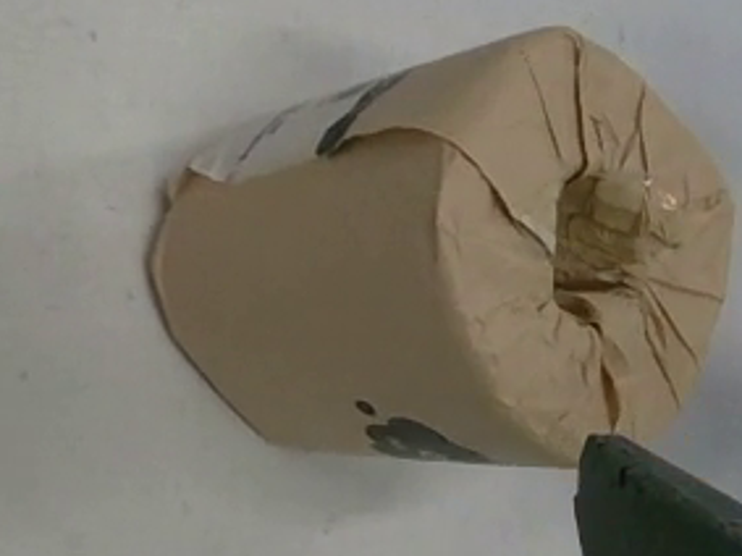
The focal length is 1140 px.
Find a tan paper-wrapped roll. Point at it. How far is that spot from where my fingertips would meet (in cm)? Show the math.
Where the fingertips would meet: at (240, 452), depth ≈ 14.9 cm
Tan paper-wrapped roll: at (444, 245), depth ≈ 23.8 cm
Forward = object depth - fingertip depth = 23.8 - 14.9 = 8.9 cm
Right of the fingertips ≈ 4.0 cm
Down from the fingertips ≈ -3.3 cm
Total distance = sqrt(forward^2 + right^2 + down^2) = sqrt(8.9^2 + 4.0^2 + (-3.3)^2) = 10.3 cm
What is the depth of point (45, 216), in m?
0.305
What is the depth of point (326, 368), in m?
0.284
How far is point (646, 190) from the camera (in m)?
0.276
